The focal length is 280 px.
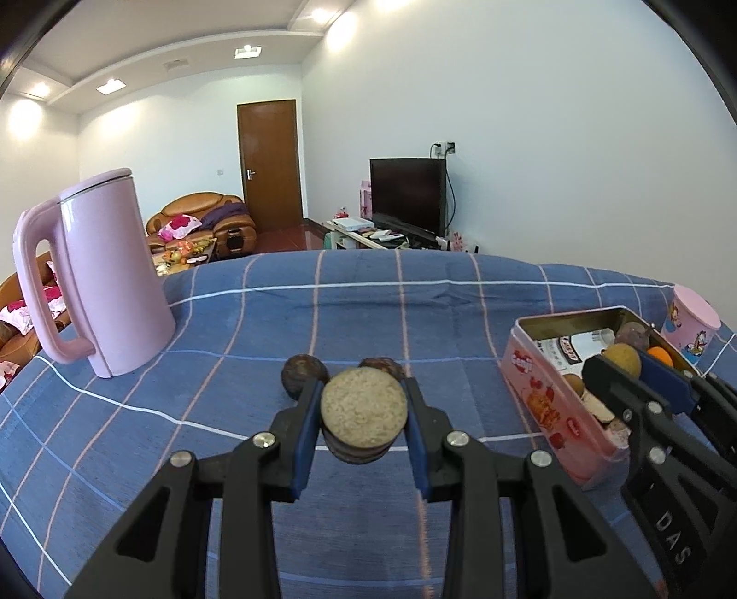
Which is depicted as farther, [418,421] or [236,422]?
[236,422]

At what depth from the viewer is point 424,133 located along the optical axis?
1.499 m

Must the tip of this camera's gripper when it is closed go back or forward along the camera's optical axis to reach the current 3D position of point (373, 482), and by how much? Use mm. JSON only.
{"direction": "forward", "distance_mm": 20}

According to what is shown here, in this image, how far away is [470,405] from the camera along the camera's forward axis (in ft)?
0.657

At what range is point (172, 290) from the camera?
33.6cm

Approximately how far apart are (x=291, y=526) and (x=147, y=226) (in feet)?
13.502

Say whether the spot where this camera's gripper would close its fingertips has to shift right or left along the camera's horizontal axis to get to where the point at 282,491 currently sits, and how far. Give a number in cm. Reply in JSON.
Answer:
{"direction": "left", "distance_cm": 2.1}

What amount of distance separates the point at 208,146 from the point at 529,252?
13.351 feet

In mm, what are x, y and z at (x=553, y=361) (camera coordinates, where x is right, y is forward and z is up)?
(189, 227, -46)

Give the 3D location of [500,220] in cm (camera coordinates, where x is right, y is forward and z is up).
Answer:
(70.1, 123.2, 47.2)

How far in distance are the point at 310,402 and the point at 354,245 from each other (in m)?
2.013

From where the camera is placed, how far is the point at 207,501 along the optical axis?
61 millimetres

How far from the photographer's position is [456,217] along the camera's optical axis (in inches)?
59.34

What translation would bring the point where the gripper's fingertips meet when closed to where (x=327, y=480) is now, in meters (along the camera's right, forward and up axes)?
(-0.020, 0.022, -0.067)

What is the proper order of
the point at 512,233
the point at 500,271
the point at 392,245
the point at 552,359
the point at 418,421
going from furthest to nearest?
the point at 392,245 → the point at 512,233 → the point at 500,271 → the point at 552,359 → the point at 418,421

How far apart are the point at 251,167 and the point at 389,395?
4318 millimetres

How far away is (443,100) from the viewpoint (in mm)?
1254

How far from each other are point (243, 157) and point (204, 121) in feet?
2.862

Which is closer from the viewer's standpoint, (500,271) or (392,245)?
(500,271)

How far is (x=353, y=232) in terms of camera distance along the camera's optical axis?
1957mm

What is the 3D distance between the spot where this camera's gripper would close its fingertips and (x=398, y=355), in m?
0.131

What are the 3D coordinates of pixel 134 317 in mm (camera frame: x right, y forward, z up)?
(-246, 234, -3)

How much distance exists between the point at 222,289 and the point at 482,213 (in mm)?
1389

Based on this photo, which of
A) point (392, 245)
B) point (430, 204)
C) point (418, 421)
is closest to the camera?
point (418, 421)

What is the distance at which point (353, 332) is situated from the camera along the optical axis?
0.912 feet

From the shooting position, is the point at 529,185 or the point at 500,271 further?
the point at 529,185

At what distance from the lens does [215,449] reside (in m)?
0.166
